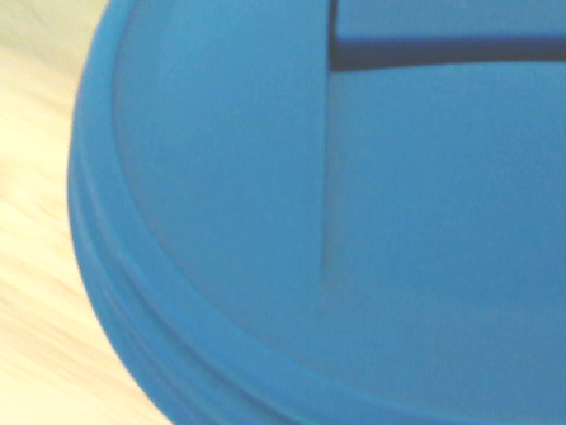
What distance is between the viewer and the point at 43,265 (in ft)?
1.24

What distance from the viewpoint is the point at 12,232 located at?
15.09 inches

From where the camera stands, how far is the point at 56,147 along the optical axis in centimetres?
40.1

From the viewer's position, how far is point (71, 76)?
0.42 metres

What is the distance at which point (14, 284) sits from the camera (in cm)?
37.4

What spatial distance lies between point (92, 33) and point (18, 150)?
0.08 meters

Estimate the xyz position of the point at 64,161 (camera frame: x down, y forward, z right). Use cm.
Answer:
(-2.6, 39.9, -11.2)

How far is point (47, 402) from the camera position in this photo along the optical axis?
0.35 m

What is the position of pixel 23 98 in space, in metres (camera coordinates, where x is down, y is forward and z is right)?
(-0.060, 0.410, -0.136)

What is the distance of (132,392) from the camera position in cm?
35.9

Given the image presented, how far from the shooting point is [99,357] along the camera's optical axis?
1.191 ft

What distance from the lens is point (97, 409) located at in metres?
0.35

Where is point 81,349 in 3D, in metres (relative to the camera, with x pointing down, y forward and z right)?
(0.065, 0.365, -0.095)
